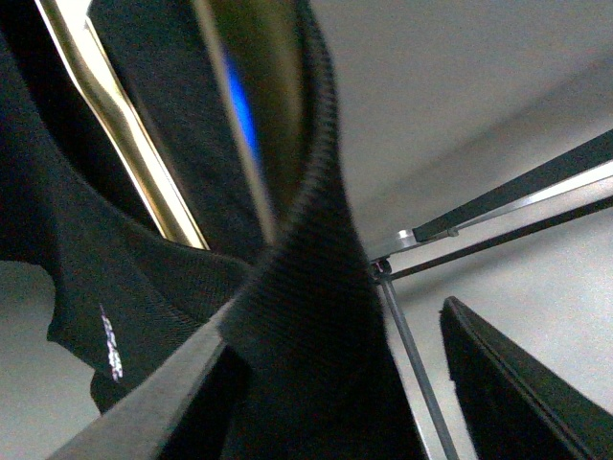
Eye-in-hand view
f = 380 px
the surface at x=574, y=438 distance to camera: 6.0 cm
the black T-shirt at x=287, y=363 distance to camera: 7.2 cm
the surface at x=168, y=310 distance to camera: 11.1 cm
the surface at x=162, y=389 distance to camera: 6.5 cm
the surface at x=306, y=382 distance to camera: 7.2 cm
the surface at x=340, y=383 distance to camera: 7.3 cm
